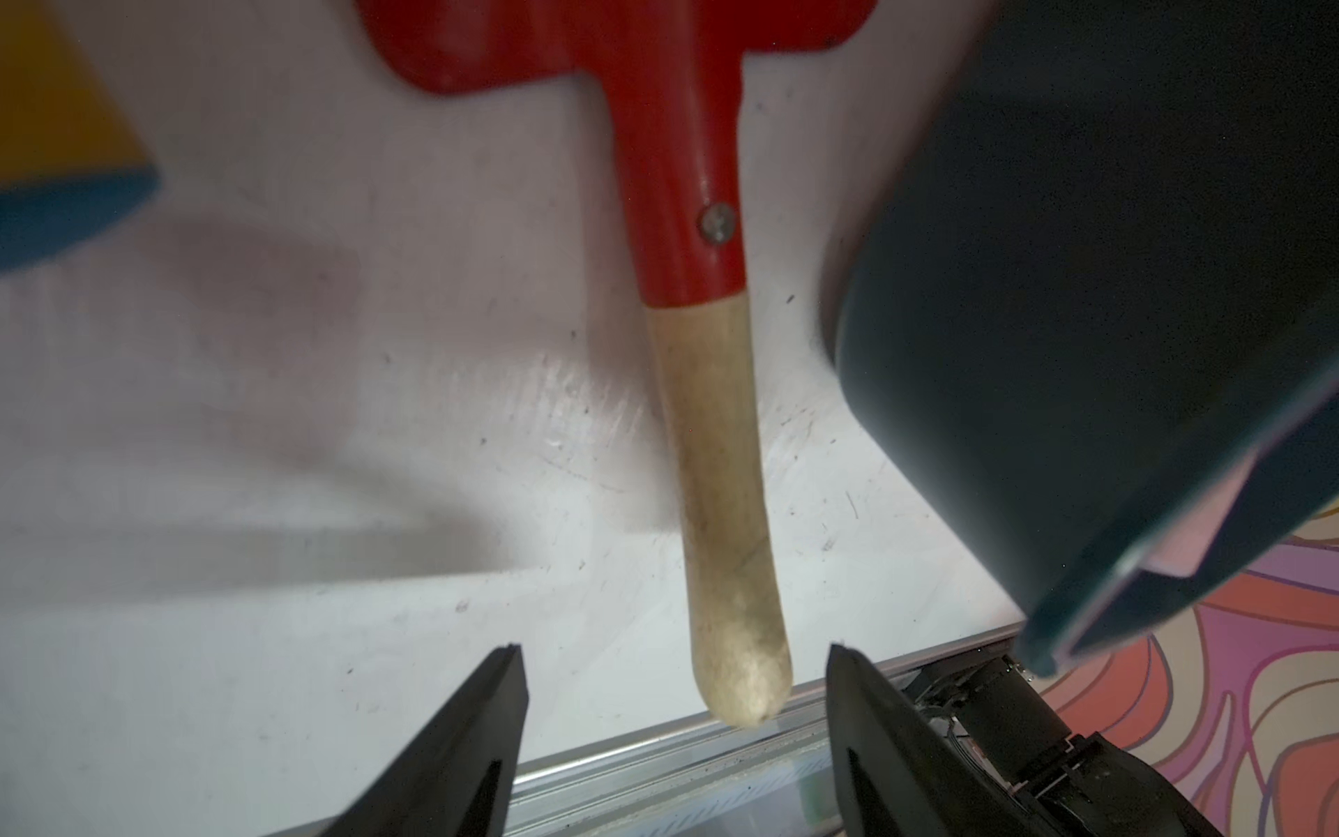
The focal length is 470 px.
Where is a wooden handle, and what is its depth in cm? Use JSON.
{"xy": [699, 335], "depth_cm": 7.0}
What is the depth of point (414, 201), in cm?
6.3
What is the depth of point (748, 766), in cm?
28.1
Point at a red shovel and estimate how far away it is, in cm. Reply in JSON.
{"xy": [662, 50], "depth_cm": 5.7}
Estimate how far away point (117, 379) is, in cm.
6.1
